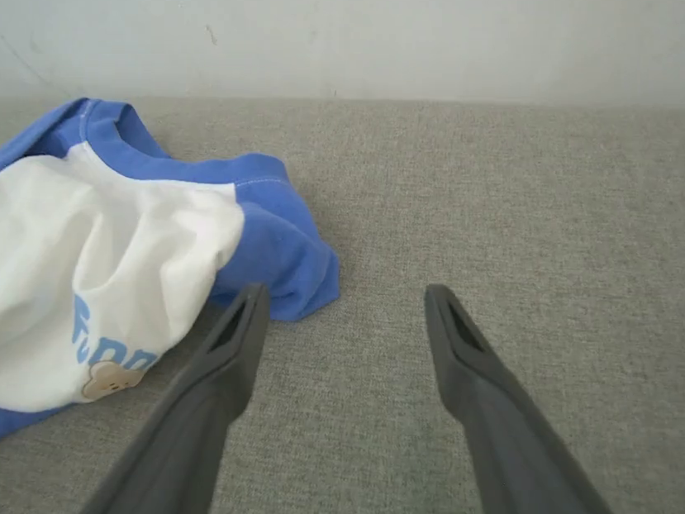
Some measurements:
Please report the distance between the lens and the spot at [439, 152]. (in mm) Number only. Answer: 258
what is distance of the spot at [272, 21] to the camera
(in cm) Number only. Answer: 38.0
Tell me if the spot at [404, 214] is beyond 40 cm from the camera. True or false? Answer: false
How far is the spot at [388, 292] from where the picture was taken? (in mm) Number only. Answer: 193
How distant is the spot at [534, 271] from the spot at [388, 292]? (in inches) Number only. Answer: 2.8
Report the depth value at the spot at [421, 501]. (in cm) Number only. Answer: 14.4
